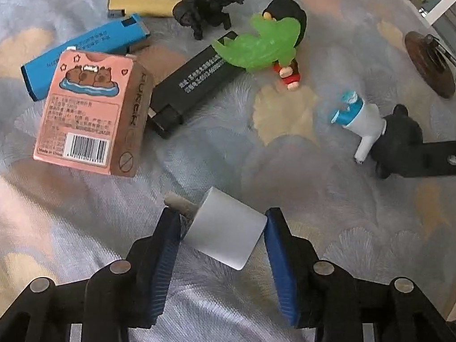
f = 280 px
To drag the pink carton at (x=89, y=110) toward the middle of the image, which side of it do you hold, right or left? right
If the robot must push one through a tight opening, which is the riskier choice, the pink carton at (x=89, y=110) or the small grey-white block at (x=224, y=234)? the pink carton
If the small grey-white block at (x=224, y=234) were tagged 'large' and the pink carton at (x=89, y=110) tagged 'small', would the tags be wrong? yes
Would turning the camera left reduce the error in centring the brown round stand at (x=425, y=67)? no
